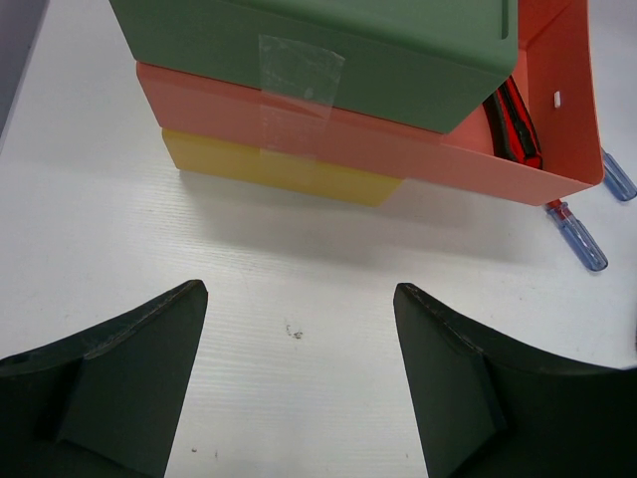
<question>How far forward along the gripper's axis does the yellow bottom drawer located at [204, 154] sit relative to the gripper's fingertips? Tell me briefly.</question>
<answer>Roughly 0.182m ahead of the tips.</answer>
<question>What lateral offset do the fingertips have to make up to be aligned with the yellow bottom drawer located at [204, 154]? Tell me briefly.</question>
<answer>0.087m left.</answer>
